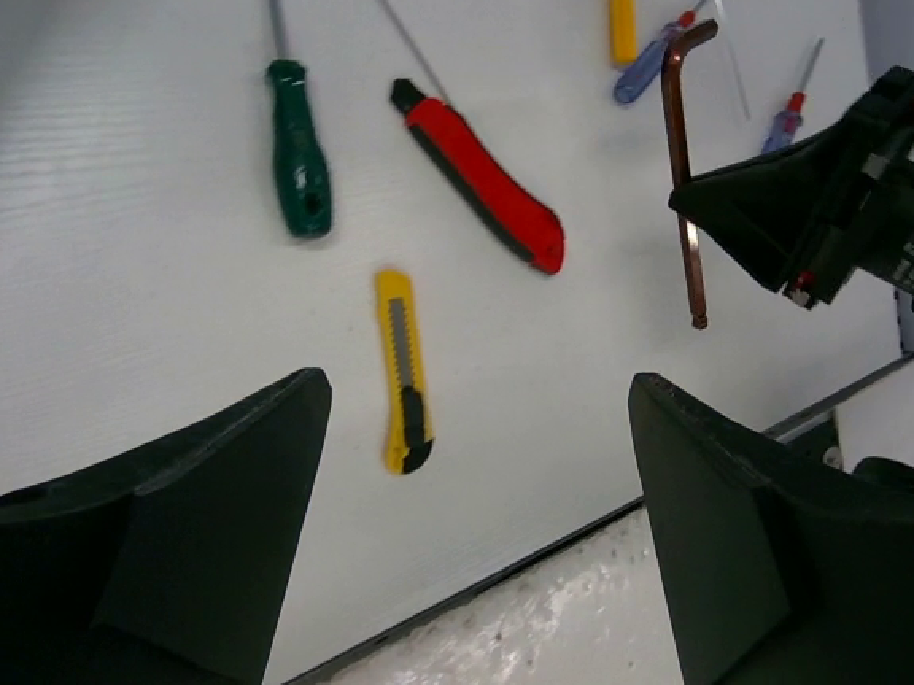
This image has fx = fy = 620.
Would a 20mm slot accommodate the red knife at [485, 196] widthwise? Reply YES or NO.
NO.
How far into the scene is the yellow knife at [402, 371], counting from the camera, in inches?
15.2
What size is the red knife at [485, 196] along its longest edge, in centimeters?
15.8
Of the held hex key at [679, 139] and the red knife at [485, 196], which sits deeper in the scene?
red knife
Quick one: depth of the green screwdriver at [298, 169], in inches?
13.1
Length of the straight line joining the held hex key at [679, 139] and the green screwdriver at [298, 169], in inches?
8.1
